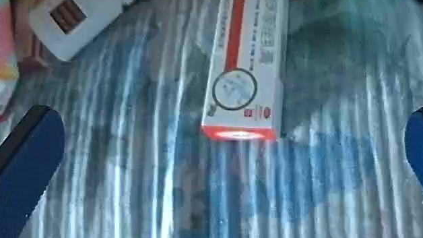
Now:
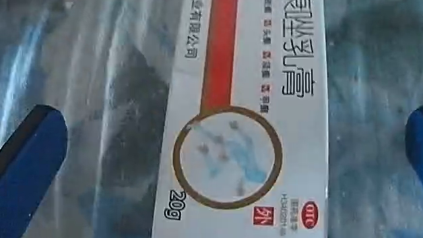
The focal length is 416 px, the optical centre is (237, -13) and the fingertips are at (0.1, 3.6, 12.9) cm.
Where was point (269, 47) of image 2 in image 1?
[254, 42]
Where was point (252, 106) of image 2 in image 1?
[246, 68]
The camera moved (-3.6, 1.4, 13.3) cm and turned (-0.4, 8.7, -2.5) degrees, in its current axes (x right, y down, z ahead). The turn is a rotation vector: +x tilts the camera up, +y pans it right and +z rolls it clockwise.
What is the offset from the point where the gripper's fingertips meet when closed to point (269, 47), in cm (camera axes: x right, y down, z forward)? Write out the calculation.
In image 1: (254, 42)
Lens distortion: small
With the camera's turn undone = (254, 42) rotated by (0.4, -8.7, 2.5) degrees = (188, 39)
Parallax in x = 188 − 269 = -81 px
Pixels from centre = 188 − 237 = -49 px
Depth = (focal length × move right − pixels from centre × move ahead) / parallax = (416 × (-3.6) − (-49) × 13.3) / (-81) = (-1497.6 − (-651.7)) / (-81) = -845.9 / (-81) = 10.4 cm
Right of the camera = (x − centre x) × depth / focal length = (269 − 237) × 10.4 / 416 = 0.8 cm
Down from the camera = (y − centre y) × depth / focal length = (47 − (-13)) × 10.4 / 416 = 1.5 cm
Offset = (right, down, depth) − fingertips = (0.8, 1.5, 10.4) − (0.1, 3.6, 12.9) = (0.7, -2.1, -2.5) cm
If I closed now, would that point be between the fingertips? no
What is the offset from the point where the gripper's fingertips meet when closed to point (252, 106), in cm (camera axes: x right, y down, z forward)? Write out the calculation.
In image 1: (246, 68)
Lens distortion: small
With the camera's turn undone = (246, 68) rotated by (0.4, -8.7, 2.5) degrees = (179, 65)
Parallax in x = 179 − 252 = -73 px
Pixels from centre = 179 − 237 = -58 px
Depth = (focal length × move right − pixels from centre × move ahead) / parallax = (416 × (-3.6) − (-58) × 13.3) / (-73) = (-1497.6 − (-771.4)) / (-73) = -726.2 / (-73) = 9.9 cm
Right of the camera = (x − centre x) × depth / focal length = (252 − 237) × 9.9 / 416 = 0.4 cm
Down from the camera = (y − centre y) × depth / focal length = (106 − (-13)) × 9.9 / 416 = 2.8 cm
Offset = (right, down, depth) − fingertips = (0.4, 2.8, 9.9) − (0.1, 3.6, 12.9) = (0.3, -0.8, -3.0) cm
If I closed now, would that point be between the fingertips? maybe
